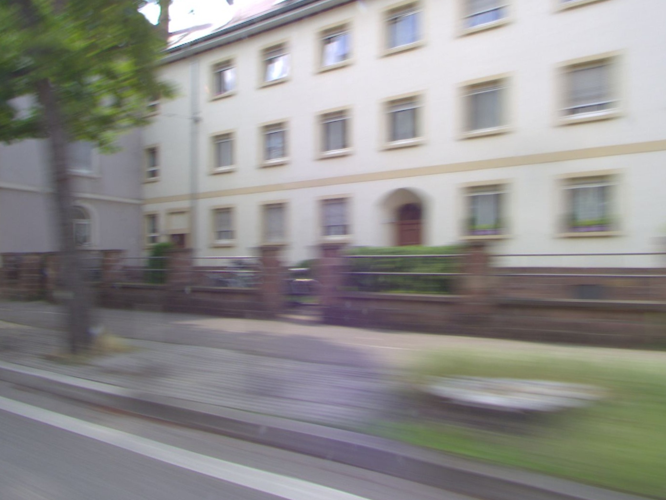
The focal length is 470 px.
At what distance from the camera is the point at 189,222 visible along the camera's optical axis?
67.6 feet

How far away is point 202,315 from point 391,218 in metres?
7.52

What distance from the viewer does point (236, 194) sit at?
19323 millimetres

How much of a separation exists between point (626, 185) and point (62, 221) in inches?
503

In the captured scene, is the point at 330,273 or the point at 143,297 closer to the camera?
the point at 330,273

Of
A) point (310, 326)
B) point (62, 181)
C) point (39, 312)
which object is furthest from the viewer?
point (39, 312)

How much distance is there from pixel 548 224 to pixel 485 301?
6185mm

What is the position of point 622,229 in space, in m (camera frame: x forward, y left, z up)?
(12.18, -7.50, 0.50)

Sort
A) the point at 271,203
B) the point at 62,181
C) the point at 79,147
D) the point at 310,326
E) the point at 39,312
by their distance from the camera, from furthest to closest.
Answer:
the point at 79,147, the point at 271,203, the point at 39,312, the point at 310,326, the point at 62,181

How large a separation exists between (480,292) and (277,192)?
1145cm

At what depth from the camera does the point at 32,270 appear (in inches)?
644

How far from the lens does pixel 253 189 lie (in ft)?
61.8

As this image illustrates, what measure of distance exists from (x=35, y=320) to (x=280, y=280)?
19.2ft

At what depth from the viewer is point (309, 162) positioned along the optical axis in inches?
685

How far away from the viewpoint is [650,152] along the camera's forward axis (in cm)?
1190

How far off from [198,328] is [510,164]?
9.69 meters

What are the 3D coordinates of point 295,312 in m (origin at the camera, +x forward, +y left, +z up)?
(11.94, 0.96, -1.52)

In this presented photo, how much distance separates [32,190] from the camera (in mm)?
18222

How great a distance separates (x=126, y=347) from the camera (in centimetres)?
740

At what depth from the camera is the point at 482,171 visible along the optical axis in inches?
554

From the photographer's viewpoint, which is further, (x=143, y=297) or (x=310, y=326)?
(x=143, y=297)

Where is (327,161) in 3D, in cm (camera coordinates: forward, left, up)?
(1704, 22, 307)
